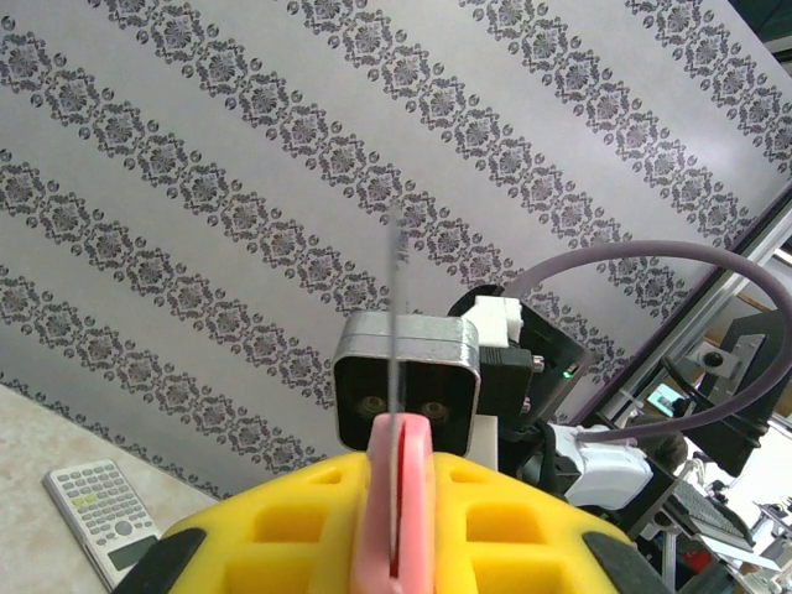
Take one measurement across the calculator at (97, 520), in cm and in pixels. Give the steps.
True size ≈ 7.7 cm
Edge pixels: (75, 534), (137, 496)
Apparent size = √((137 - 75)² + (534 - 496)²) = 73 px
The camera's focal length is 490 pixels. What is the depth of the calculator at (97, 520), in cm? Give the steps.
Depth = focal length × true size / apparent size = 490 × 7.7 / 73 = 51.7 cm
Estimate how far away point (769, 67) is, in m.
0.654
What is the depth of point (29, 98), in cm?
57.2
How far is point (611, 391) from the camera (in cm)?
75.8
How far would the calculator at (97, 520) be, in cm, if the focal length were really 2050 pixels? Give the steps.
Depth = focal length × true size / apparent size = 2050 × 7.7 / 73 = 216.2 cm
